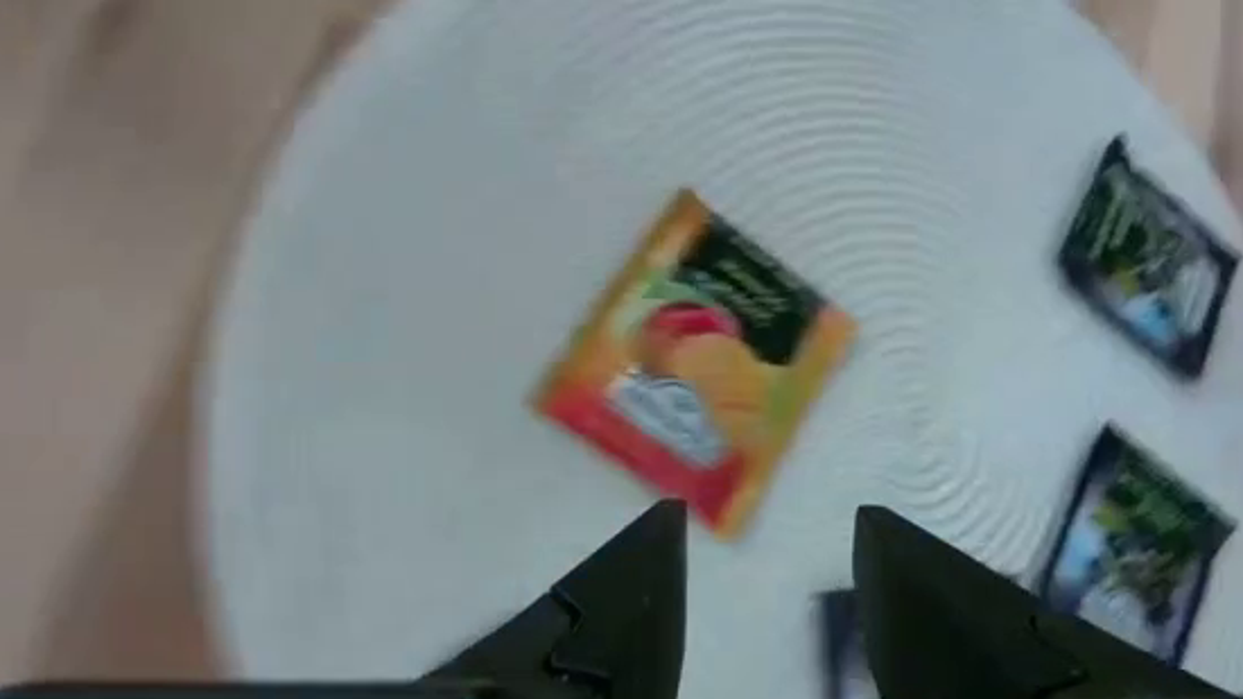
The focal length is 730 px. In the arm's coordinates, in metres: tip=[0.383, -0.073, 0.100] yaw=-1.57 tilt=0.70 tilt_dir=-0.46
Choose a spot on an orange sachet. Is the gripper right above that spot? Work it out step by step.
Orange sachet: pixel (697, 365)
Going straight down, the gripper lands at: (635, 572)
Gap right in the picture ≈ 0.014 m
Gap up in the picture ≈ 0.057 m
Picture right, in the arm's axes = (cos(yaw), sin(yaw)) = (cos(-1.57), sin(-1.57)) = (0.001, -1.000)
Picture up, in the arm's axes = (-sin(yaw), cos(yaw)) = (1.000, 0.001)
Move = gap right · picture right + gap up · picture up = 0.014 · (0.001, -1.000) + 0.057 · (1.000, 0.001) = (0.057, -0.014) m
Target = tip + move = (0.383, -0.073) + (0.057, -0.014) = (0.440, -0.087) m
Distance to move = √(0.057² + (-0.014)²) = 0.059 m
Lined up (within 0.02 m)? 0.059 ≥ 0.02, so no
